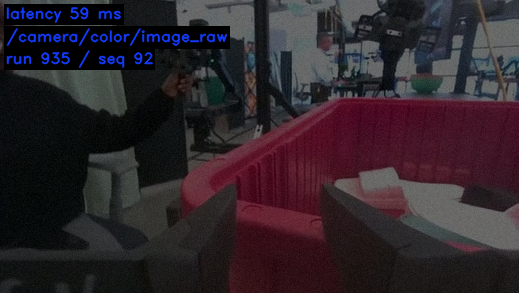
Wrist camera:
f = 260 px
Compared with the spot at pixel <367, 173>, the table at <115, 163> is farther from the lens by 430 millimeters.
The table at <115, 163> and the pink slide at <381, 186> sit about 888 millimeters from each other.
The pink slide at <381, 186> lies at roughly 489 millimeters from the camera.
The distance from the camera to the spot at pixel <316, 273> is 104 millimeters.
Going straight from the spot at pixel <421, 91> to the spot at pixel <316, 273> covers 1443 millimeters.
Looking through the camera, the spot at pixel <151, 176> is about 2678 millimeters away.
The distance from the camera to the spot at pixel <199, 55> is 935 millimeters.
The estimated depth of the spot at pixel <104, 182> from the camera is 2154 millimeters.
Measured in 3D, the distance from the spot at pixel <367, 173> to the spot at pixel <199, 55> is 702 millimeters.
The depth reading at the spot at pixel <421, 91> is 1277 millimeters.
